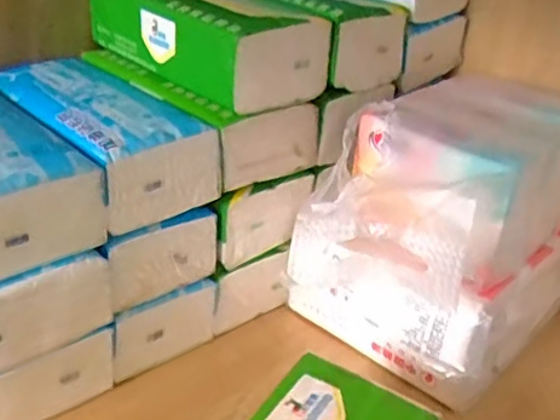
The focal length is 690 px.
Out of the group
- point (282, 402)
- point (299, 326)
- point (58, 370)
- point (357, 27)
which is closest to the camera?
point (282, 402)

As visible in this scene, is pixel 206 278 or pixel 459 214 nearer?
pixel 459 214

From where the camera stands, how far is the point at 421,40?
0.56 meters

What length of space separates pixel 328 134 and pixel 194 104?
0.11 meters

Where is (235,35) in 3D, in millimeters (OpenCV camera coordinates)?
(-28, -109, 426)

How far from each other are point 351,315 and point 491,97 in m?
0.21

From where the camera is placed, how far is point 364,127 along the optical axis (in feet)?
1.62

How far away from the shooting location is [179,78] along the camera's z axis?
48.0 cm

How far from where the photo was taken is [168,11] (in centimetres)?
46.5

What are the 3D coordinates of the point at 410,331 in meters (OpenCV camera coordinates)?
(0.090, 0.083, 0.473)

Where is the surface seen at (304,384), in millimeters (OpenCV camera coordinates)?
(14, 99, 397)

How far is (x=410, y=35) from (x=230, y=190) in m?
0.21

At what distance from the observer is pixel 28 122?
41.8 centimetres

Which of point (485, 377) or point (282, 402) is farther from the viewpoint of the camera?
point (485, 377)

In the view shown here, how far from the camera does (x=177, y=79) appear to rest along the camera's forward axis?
0.48m

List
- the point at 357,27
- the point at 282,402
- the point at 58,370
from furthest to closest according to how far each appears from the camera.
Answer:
the point at 357,27, the point at 58,370, the point at 282,402

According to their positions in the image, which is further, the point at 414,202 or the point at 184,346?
the point at 184,346

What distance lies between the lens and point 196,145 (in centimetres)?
43.4

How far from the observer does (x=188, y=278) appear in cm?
48.3

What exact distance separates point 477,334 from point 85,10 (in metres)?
0.38

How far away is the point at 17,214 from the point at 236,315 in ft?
0.68

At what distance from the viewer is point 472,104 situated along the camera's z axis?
52.9cm

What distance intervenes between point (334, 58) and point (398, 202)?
0.12 m
